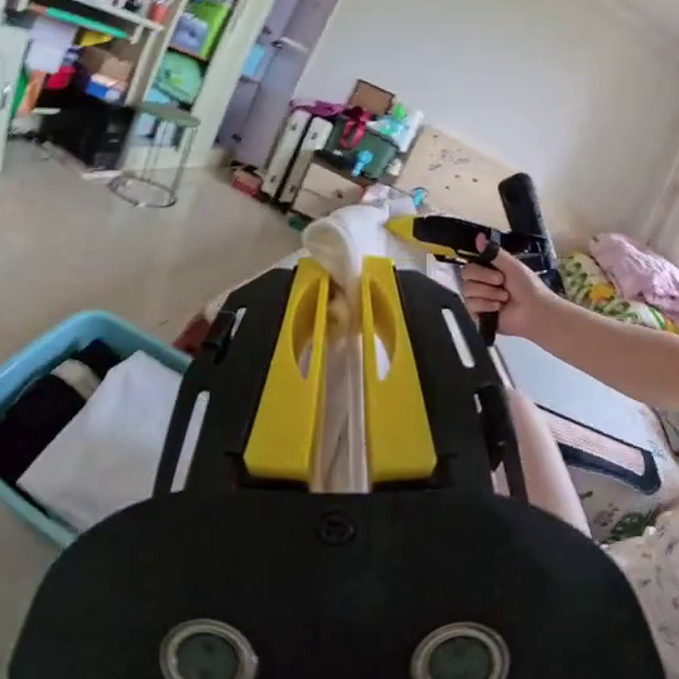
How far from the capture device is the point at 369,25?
8.396 ft

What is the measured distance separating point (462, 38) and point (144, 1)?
9.526 feet

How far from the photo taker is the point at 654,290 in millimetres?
1951

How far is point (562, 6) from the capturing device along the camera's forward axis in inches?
80.52

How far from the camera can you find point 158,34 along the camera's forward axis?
1.577m

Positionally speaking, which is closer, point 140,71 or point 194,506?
point 194,506

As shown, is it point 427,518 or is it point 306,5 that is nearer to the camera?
point 427,518

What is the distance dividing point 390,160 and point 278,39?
1755 mm

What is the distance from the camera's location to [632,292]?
207.5cm

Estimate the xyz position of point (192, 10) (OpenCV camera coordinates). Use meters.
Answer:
(-1.186, -2.413, 1.761)

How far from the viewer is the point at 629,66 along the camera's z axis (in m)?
2.171

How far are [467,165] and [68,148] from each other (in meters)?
3.560

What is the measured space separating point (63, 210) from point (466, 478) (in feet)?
7.683

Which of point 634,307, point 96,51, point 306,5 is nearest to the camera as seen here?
point 96,51

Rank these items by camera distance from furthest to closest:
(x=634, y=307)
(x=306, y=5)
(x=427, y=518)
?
(x=306, y=5) > (x=634, y=307) > (x=427, y=518)

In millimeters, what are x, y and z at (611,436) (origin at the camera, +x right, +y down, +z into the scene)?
(763, 323, 838)

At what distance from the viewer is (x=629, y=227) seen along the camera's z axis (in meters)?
2.966

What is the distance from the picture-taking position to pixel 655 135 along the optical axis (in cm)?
244.4

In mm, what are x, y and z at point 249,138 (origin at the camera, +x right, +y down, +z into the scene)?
(-993, -2095, 3269)

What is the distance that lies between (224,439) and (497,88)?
3.874 m

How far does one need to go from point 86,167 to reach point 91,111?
393 mm

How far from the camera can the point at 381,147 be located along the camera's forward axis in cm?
285.9

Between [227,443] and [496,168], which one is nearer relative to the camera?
[227,443]
